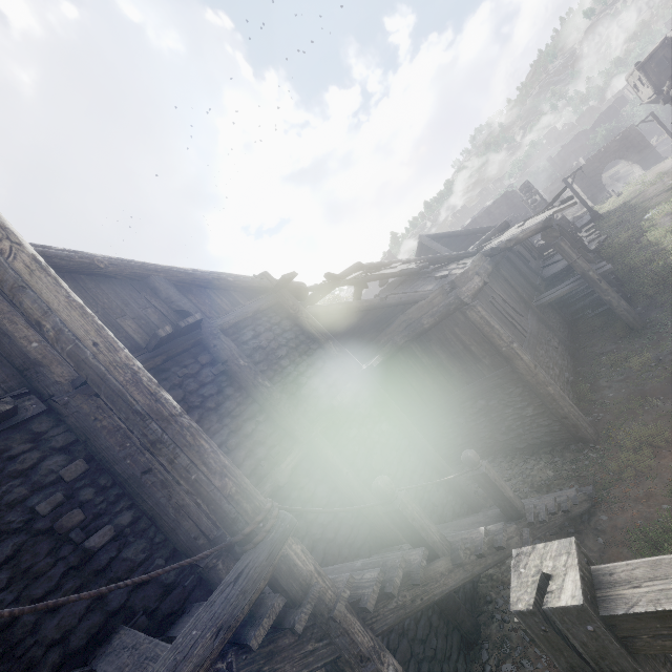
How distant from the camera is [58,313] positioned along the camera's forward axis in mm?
3018

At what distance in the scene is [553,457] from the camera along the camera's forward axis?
890 cm

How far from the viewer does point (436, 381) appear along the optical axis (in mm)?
10633

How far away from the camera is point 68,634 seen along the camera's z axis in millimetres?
3477

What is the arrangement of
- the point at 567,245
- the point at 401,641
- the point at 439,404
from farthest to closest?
1. the point at 567,245
2. the point at 439,404
3. the point at 401,641

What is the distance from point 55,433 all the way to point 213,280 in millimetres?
3895

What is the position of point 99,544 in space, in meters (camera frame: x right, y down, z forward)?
(-2.77, 2.44, 3.94)

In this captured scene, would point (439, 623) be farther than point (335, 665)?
Yes

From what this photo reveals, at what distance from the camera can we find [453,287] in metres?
10.0

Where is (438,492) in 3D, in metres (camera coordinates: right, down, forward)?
(2.41, 3.69, 7.90)

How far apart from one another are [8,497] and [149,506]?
4.74 ft

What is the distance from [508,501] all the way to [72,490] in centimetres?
625

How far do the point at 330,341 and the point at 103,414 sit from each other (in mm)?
4780

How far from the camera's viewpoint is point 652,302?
40.5 ft

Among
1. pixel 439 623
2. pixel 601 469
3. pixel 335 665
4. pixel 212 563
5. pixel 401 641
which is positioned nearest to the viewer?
pixel 335 665

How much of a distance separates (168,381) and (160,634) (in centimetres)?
327

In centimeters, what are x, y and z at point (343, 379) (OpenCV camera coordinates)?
(19, 104, 799)

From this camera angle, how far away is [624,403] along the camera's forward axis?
29.8 feet

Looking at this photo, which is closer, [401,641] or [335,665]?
[335,665]

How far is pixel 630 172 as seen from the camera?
200 ft

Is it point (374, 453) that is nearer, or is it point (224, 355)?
point (224, 355)

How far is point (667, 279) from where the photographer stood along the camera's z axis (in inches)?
490

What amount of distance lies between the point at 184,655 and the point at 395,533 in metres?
4.76
